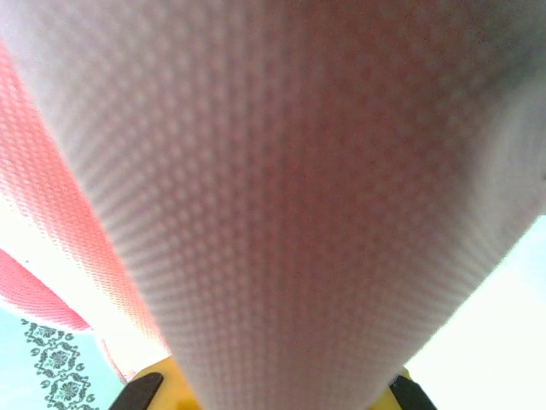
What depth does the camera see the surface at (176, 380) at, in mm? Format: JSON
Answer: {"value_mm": 61}
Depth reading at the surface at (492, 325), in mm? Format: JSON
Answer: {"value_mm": 125}
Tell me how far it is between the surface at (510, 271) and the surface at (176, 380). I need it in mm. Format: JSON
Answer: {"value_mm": 113}
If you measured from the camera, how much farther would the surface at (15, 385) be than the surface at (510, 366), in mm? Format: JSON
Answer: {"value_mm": 455}
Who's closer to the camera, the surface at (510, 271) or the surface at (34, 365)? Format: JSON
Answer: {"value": "surface at (510, 271)"}
